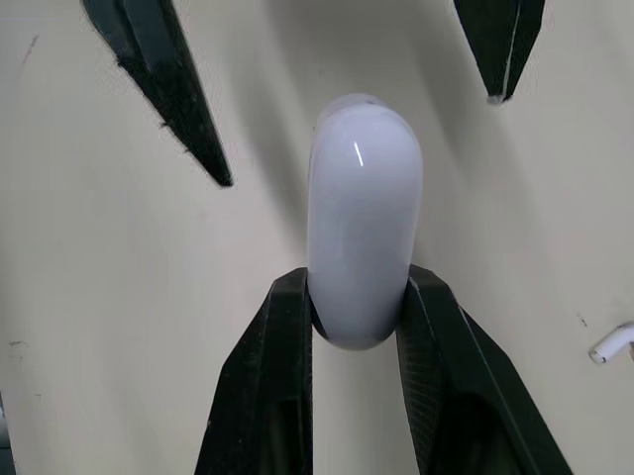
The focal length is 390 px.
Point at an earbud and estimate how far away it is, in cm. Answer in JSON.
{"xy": [367, 157], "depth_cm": 6.8}
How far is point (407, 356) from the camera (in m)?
0.078
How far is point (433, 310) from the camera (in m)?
0.071
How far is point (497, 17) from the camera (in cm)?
9.3
